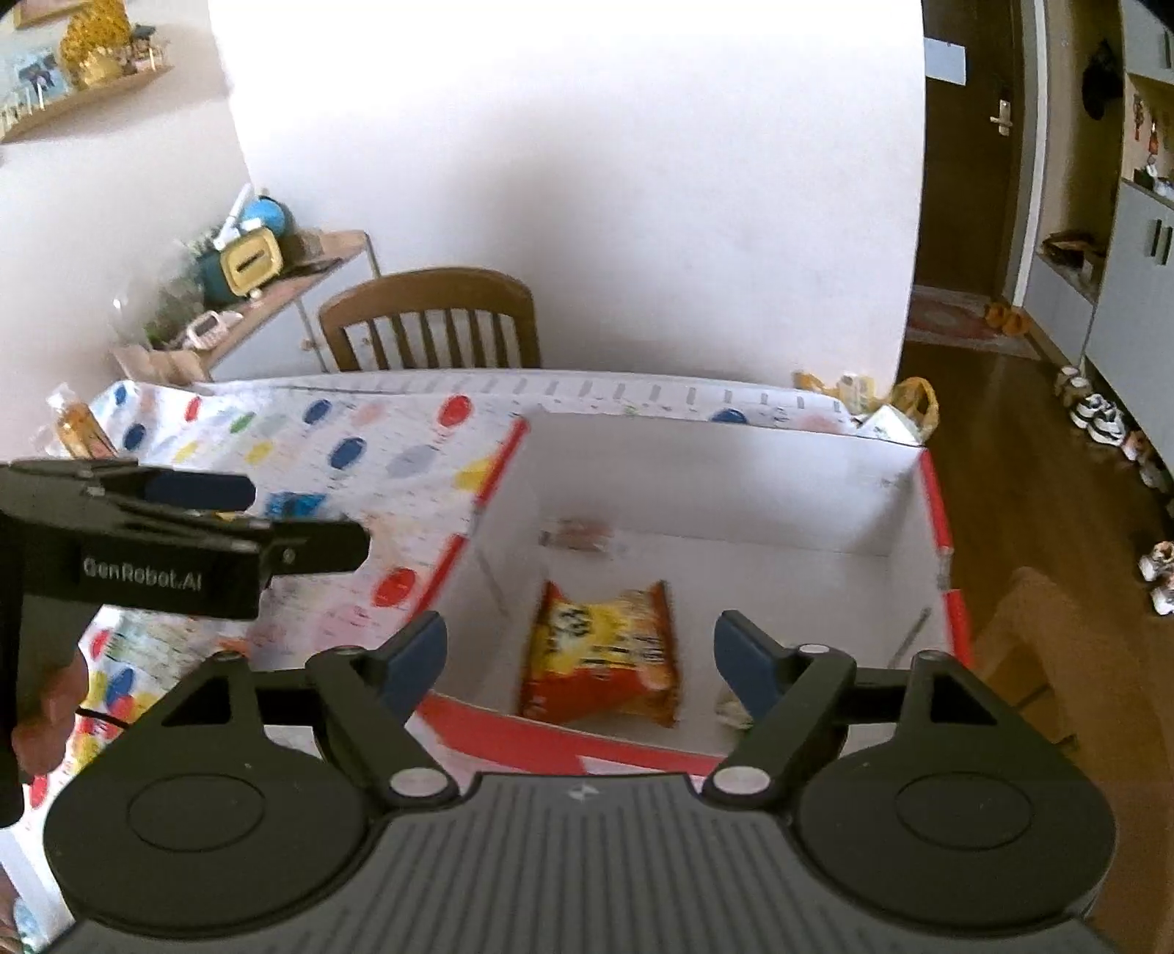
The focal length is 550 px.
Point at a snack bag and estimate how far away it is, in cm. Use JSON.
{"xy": [602, 653], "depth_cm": 27.9}
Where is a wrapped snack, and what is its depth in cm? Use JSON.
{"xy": [579, 531], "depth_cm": 42.2}
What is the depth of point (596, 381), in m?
0.581
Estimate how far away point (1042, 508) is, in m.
1.233
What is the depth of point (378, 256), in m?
1.222
